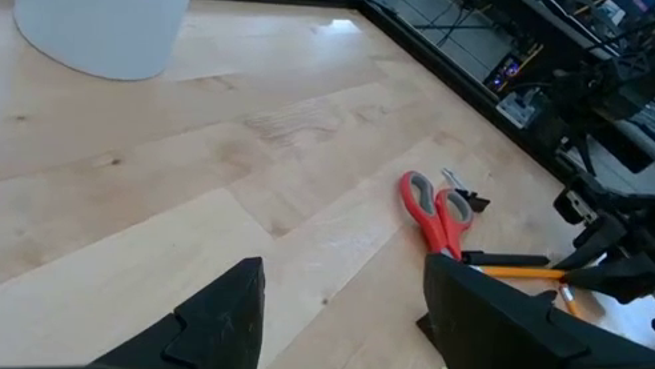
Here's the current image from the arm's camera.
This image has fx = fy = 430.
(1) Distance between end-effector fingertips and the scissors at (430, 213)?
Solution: 25.0 cm.
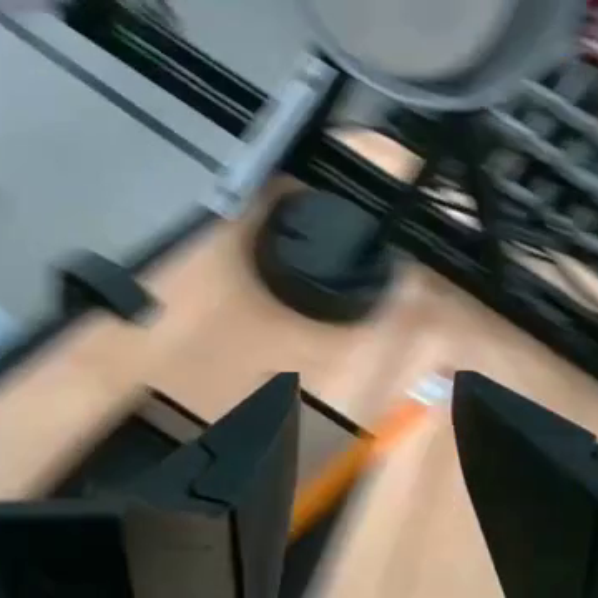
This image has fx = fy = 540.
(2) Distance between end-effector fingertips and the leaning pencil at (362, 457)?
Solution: 11.8 cm.
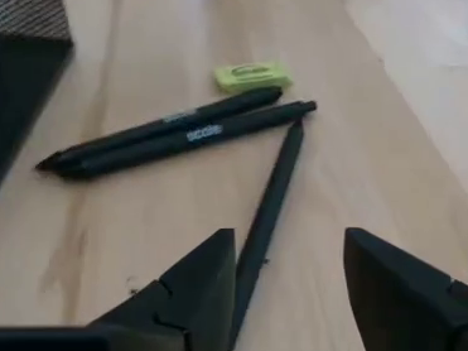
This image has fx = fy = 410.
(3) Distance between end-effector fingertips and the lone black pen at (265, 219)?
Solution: 7.2 cm.
